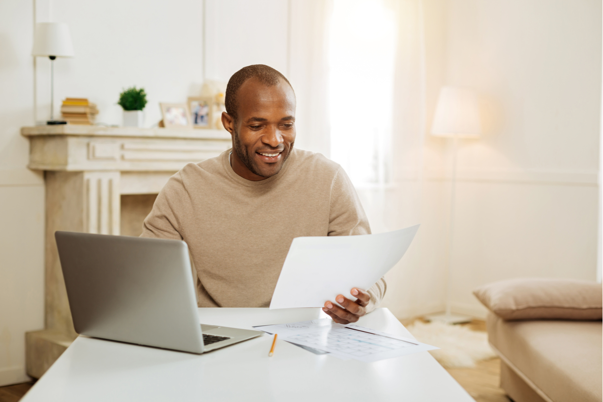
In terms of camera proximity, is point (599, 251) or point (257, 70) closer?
point (257, 70)

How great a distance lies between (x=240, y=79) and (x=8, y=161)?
1628 mm

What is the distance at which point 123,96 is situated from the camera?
270 centimetres

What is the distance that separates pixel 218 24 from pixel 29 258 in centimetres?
165

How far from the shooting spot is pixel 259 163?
1.44 metres

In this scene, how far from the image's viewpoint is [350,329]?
1083 mm

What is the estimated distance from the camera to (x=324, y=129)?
3.51 m

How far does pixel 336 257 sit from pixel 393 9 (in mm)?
3200

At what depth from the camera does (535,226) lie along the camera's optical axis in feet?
11.8

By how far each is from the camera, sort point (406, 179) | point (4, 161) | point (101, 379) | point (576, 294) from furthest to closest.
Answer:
1. point (406, 179)
2. point (4, 161)
3. point (576, 294)
4. point (101, 379)

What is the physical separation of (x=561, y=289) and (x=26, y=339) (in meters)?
2.40

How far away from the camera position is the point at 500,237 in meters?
3.81

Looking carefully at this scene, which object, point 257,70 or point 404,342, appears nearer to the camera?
point 404,342

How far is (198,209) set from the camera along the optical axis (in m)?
1.48

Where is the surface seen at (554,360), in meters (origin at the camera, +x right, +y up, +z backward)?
(0.80, -0.50, -1.78)

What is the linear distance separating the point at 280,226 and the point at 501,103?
2758 millimetres

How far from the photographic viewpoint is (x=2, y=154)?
2551 millimetres

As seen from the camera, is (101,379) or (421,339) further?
(421,339)

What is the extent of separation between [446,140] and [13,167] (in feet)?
9.45

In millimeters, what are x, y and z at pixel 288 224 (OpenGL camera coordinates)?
(-36, -61, -1487)

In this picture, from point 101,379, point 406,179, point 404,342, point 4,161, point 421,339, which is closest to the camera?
point 101,379

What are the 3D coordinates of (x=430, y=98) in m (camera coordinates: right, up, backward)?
(0.93, 0.74, -4.05)

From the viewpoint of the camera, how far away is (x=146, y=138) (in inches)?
105
